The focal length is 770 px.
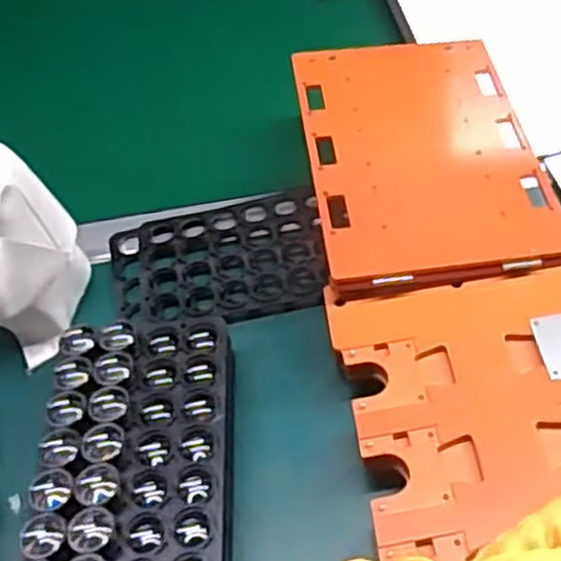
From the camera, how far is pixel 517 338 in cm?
45.3

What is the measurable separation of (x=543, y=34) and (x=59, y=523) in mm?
583

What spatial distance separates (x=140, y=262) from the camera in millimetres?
567

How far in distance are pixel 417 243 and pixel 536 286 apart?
0.08 meters

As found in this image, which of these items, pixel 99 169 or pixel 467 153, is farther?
pixel 99 169

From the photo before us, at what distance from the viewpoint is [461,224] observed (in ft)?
1.61

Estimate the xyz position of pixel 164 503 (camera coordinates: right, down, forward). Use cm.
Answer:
(-5.9, 11.6, 41.6)

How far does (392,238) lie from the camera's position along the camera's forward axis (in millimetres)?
488

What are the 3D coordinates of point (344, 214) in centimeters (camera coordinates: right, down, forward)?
(4.3, -4.4, 50.2)

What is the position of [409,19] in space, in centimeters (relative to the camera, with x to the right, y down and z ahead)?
(12.3, -25.1, 71.5)

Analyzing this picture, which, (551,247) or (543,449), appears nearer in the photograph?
(543,449)

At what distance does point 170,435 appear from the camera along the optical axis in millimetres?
444

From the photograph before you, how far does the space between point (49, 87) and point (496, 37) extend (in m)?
0.54

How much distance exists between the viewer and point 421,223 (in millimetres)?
493

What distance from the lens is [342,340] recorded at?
0.47 meters

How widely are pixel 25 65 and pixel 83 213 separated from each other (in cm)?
19.3

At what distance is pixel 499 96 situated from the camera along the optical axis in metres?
0.57

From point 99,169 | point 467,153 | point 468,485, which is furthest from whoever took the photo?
point 99,169

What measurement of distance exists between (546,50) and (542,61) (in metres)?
0.02

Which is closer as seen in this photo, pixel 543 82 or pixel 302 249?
pixel 302 249

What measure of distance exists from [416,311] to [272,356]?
10.0 cm

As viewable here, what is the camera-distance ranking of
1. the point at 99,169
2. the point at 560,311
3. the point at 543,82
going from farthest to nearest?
the point at 99,169 → the point at 543,82 → the point at 560,311

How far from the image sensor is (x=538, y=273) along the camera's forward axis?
474mm
